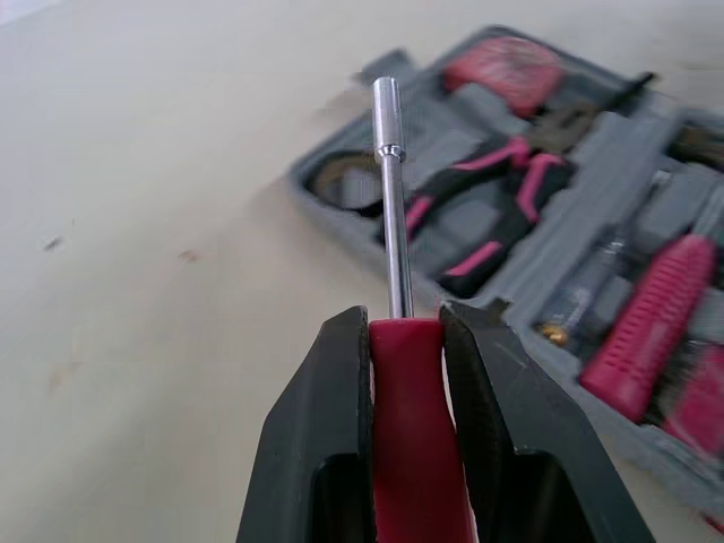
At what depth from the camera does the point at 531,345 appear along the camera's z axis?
0.174 meters

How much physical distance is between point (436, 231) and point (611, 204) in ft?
0.280

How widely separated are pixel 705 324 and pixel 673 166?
0.095 m

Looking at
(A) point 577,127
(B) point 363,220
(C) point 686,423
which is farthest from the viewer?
(A) point 577,127

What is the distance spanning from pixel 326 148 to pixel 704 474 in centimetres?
20.0

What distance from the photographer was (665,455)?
0.500 feet

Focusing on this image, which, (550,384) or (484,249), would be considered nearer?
(550,384)

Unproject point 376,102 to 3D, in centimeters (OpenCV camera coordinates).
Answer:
(0.3, -5.0, 13.0)

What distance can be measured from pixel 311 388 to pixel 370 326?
0.091ft

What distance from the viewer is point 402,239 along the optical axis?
0.365ft

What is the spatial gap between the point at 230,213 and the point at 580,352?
0.170 meters

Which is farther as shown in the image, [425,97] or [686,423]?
[425,97]

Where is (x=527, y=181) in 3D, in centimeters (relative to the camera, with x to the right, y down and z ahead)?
(7.8, -4.5, 21.8)

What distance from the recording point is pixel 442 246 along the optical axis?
20.0cm

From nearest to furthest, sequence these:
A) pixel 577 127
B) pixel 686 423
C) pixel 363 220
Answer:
1. pixel 686 423
2. pixel 363 220
3. pixel 577 127

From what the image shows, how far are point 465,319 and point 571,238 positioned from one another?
13.6 cm

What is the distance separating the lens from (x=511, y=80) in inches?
10.21

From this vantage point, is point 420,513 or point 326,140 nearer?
point 420,513

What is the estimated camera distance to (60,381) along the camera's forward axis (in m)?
0.181

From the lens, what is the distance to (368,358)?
0.081 m

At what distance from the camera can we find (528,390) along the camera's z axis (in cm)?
6.7

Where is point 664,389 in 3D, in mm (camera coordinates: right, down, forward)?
(113, 44, 170)

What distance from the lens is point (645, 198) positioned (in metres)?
0.221
